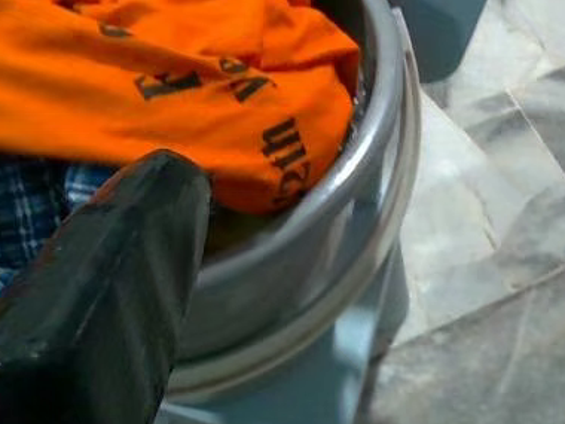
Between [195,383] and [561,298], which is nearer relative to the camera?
[195,383]

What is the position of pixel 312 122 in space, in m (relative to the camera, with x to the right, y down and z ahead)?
(0.015, -0.042, 0.282)

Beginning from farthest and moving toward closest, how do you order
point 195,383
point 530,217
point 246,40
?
1. point 530,217
2. point 195,383
3. point 246,40

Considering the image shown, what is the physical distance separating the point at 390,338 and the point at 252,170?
0.65m

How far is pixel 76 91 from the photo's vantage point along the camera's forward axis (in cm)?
25.2

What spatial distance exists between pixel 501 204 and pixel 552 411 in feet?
1.07

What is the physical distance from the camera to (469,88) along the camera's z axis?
42.73 inches

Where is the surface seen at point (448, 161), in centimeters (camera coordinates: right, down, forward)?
(28.4, -8.6, 100.3)

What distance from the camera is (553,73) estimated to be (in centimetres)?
108.9

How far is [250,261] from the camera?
0.901 feet

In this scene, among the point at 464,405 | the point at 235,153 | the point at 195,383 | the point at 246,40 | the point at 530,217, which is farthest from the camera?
the point at 530,217

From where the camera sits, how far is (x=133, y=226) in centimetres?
7.5

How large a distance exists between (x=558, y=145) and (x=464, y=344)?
1.349 ft

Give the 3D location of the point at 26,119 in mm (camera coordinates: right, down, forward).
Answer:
(-101, -37, 252)

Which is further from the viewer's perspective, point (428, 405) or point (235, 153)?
point (428, 405)

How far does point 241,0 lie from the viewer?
0.31 meters

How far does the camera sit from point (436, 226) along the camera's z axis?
940 mm

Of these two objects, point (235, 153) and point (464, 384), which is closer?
point (235, 153)

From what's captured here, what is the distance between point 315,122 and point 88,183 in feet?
0.34

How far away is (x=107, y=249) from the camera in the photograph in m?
0.07

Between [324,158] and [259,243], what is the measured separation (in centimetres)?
5.2

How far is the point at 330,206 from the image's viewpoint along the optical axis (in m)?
0.29

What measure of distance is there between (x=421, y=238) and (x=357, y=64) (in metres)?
0.63
